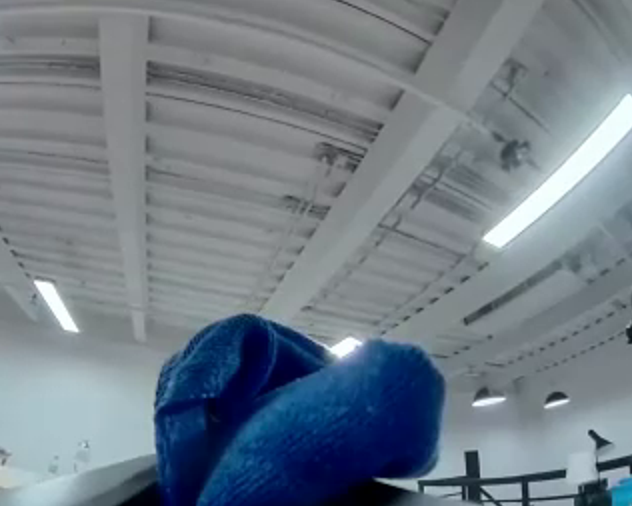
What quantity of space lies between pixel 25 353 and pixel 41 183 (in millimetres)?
2376

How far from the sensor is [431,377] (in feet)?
0.259

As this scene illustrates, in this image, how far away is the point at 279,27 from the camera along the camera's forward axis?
4.147 ft

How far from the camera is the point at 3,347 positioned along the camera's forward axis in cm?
229.6

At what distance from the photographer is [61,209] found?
6.479 ft

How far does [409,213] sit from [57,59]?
2.563 meters

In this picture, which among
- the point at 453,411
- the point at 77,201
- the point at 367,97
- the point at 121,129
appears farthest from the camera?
the point at 453,411

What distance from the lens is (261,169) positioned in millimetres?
2004

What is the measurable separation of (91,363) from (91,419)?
2.319 ft

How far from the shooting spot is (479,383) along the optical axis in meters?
4.482

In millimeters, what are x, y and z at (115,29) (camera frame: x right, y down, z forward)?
(-799, -1058, 1024)

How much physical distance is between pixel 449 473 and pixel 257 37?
17.015 feet

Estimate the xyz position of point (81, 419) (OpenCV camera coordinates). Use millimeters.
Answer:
(-2566, 1871, 2382)

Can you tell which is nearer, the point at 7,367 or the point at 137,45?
the point at 137,45

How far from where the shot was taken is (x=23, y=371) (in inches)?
90.24

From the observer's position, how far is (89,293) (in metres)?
2.978

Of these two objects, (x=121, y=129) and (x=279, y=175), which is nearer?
(x=121, y=129)

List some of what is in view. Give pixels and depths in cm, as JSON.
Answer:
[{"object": "cloth", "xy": [281, 441], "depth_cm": 6.4}]
